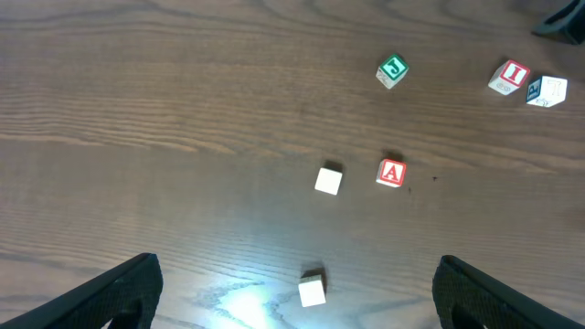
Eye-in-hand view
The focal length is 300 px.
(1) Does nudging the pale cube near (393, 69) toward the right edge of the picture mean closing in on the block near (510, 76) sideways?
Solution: yes
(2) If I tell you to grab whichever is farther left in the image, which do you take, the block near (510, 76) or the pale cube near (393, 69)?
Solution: the pale cube
